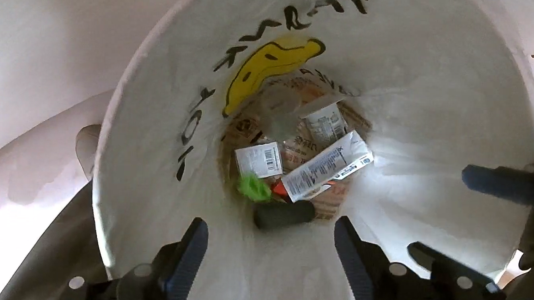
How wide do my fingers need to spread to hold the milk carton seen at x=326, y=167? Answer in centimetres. I'd say 4.0 cm.
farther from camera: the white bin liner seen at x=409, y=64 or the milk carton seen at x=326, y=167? the milk carton
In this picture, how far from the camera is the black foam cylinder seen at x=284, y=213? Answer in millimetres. Maybe 309 mm.
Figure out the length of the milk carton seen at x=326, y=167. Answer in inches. That's around 4.7 in.
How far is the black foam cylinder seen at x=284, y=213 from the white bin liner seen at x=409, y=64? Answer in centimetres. roughly 23.1 cm
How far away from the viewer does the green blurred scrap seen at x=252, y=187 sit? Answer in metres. About 0.310 m from the camera.
